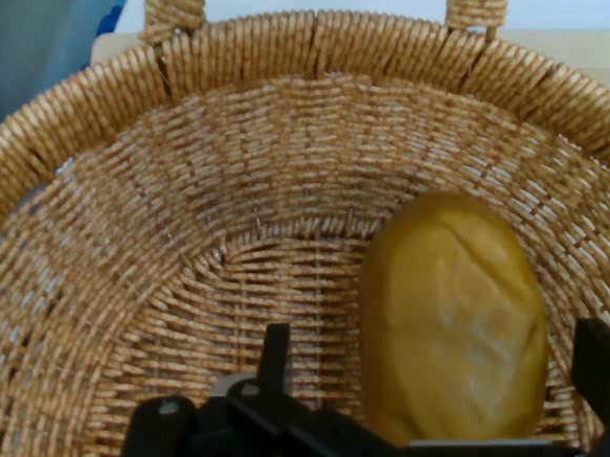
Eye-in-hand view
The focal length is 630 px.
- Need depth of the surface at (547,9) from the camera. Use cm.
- 31.1cm
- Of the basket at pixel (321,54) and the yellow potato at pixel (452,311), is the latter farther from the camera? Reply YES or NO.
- NO
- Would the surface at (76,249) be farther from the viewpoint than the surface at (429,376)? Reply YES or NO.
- YES
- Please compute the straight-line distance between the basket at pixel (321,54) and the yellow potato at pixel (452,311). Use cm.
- 9.0cm
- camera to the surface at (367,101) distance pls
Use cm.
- 22.0cm
